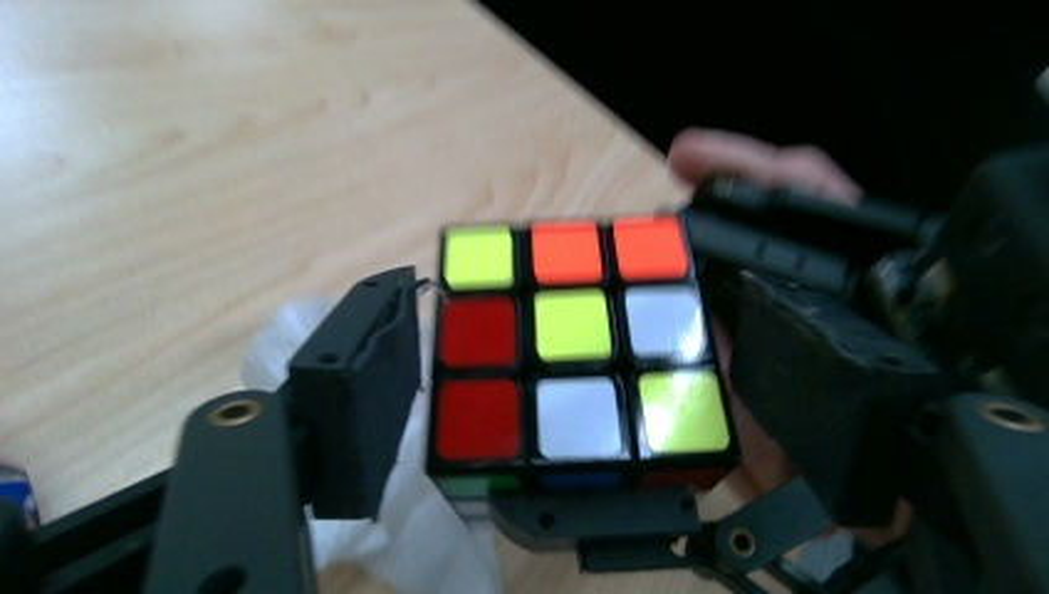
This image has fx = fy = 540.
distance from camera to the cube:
0.107m.
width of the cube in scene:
0.054m.
